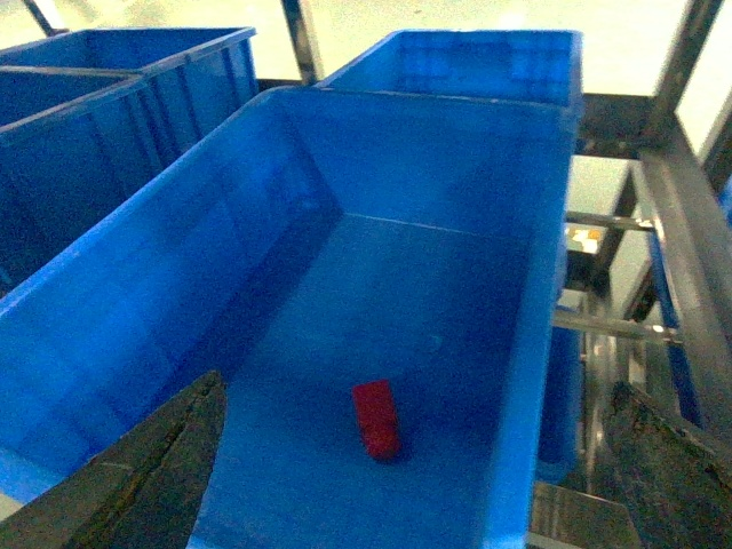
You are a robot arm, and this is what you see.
[request] Is the blue box at (148, 285) less than 0.9 meters away from where the picture was taken? Write 1 for yes and 0 for no.
[reply] 1
[request] Can you estimate how far the red block at (376, 418) is from the blue box at (148, 285) in m?
[reply] approximately 0.221 meters
[request] dist pixel (121, 511) to pixel (95, 246) in m?
[reply] approximately 0.322 meters
